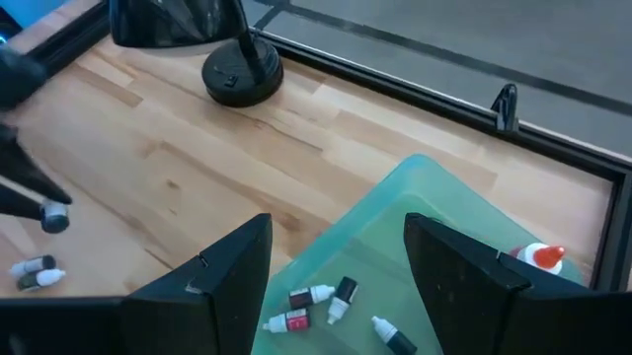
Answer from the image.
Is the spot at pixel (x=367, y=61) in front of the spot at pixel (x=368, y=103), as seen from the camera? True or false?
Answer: false
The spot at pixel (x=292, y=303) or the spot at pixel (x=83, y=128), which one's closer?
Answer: the spot at pixel (x=292, y=303)
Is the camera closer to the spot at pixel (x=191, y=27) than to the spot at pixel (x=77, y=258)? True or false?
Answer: true
